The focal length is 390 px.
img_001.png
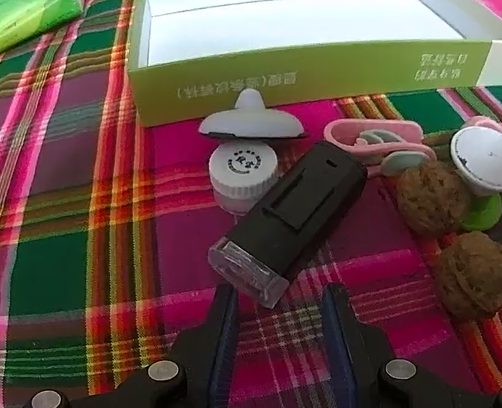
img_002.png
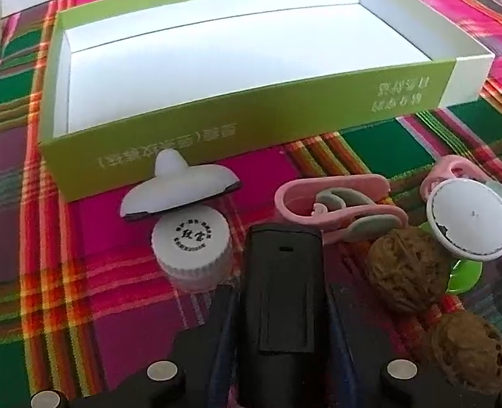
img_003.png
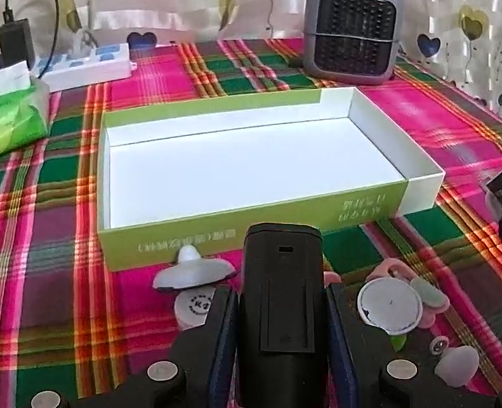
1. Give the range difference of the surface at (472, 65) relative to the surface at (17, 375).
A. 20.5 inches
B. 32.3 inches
A. 20.5 inches
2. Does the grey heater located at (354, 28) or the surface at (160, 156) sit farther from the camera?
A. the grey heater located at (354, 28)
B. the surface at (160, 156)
A. the grey heater located at (354, 28)
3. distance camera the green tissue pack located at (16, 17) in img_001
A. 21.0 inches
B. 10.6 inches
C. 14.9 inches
B. 10.6 inches
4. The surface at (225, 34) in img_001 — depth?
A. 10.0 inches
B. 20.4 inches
A. 10.0 inches
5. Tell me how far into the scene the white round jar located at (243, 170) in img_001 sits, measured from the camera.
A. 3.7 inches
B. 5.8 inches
B. 5.8 inches
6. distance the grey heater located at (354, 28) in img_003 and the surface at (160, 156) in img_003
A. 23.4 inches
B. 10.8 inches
B. 10.8 inches
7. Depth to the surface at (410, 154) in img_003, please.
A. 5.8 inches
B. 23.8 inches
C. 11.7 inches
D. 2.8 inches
C. 11.7 inches
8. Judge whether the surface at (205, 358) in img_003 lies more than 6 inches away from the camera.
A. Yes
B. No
B. No
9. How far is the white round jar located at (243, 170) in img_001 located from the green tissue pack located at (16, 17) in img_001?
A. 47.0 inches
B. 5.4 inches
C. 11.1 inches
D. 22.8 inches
C. 11.1 inches
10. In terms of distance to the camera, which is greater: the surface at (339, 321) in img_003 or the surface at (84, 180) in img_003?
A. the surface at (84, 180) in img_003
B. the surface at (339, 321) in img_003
A. the surface at (84, 180) in img_003
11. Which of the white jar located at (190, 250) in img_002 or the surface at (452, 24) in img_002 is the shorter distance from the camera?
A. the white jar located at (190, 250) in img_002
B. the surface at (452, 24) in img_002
A. the white jar located at (190, 250) in img_002
